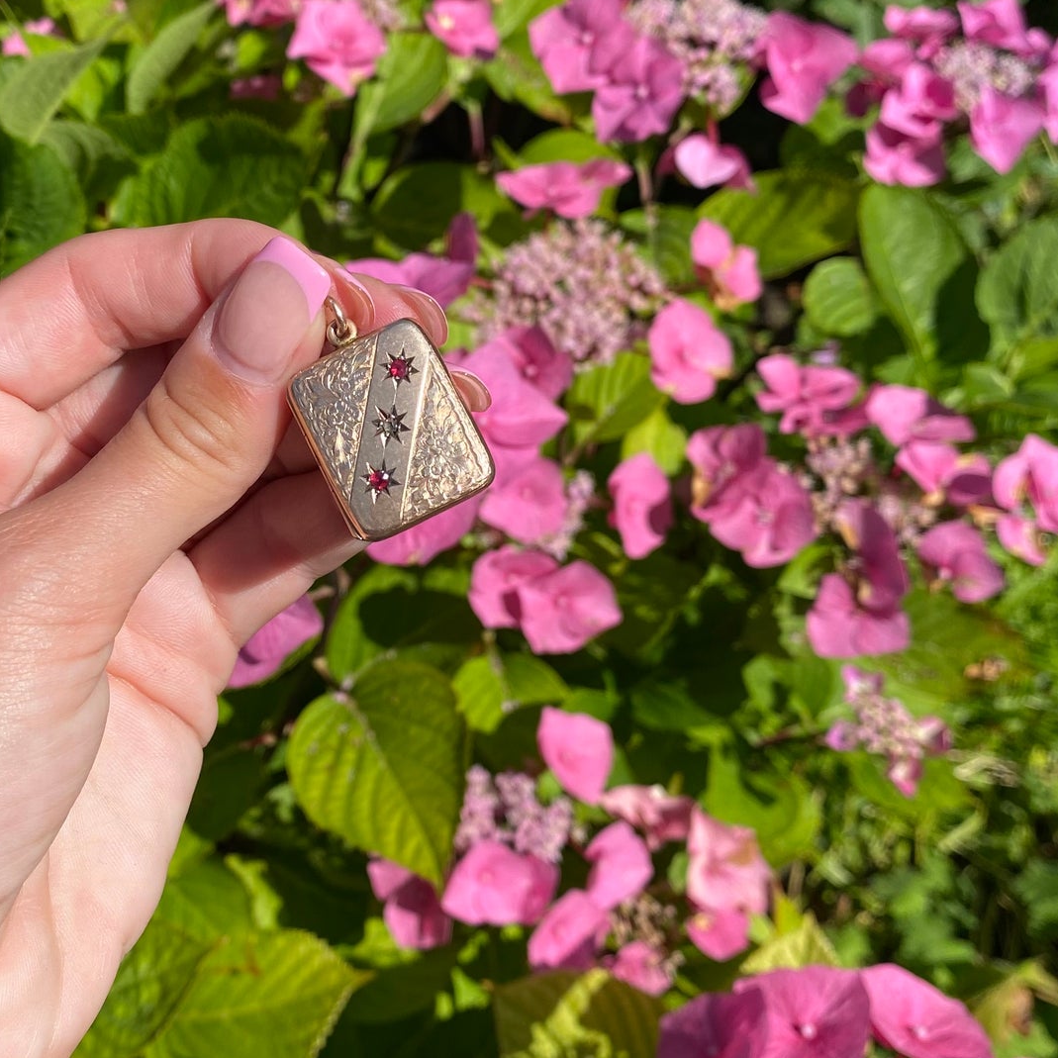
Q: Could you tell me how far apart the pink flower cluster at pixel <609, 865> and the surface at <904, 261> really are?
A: about 0.228 m
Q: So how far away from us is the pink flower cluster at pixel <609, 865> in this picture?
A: about 0.501 m
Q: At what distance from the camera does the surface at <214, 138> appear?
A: about 0.482 m
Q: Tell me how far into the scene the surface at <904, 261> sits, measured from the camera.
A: about 0.547 m
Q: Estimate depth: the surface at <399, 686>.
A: about 0.488 m
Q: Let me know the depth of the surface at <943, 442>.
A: about 0.505 m
